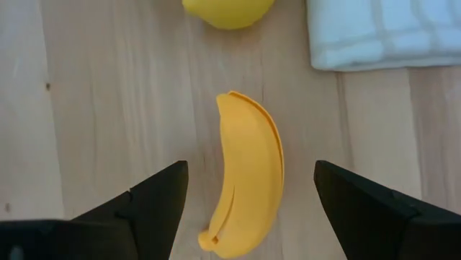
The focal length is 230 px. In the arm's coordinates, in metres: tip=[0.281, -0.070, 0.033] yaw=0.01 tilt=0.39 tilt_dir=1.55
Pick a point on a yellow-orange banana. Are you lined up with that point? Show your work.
Yellow-orange banana: pixel (248, 180)
Where the gripper would land: (252, 170)
Error right in the picture ≈ -0.001 m
Error up in the picture ≈ -0.005 m
Picture right, in the arm's axes = (cos(yaw), sin(yaw)) = (cos(0.01), sin(0.01)) = (1.000, 0.010)
Picture up, in the arm's axes = (-sin(yaw), cos(yaw)) = (-0.010, 1.000)
Move = error right * picture right + error up * picture up = -0.001 * (1.000, 0.010) + (-0.005) * (-0.010, 1.000) = (-0.001, -0.005) m
New position = tip + move = (0.281, -0.070) + (-0.001, -0.005) = (0.280, -0.075) m
Distance to move = sqrt((-0.001)^2 + (-0.005)^2) = 0.005 m
Lined up (within 0.02 m)? 0.005 < 0.02, so yes
